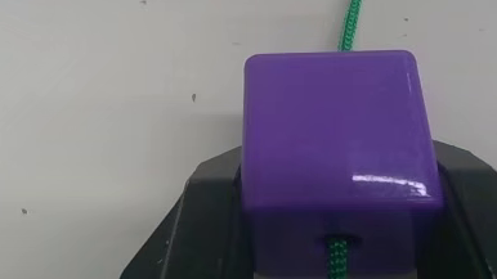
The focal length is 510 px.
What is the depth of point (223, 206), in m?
0.072
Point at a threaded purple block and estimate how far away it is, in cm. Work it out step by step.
Location: (337, 160)
Edge pixels: (241, 167), (435, 162)
Span in pixels = sqrt((435 - 241)^2 + (167 - 162)^2) = 194 px
Physical span ≈ 2.9 cm
Depth = focal length * physical span / span in pixels = 510 * 2.9 / 194 = 7.6 cm
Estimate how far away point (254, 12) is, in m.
0.137
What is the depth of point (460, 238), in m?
0.066
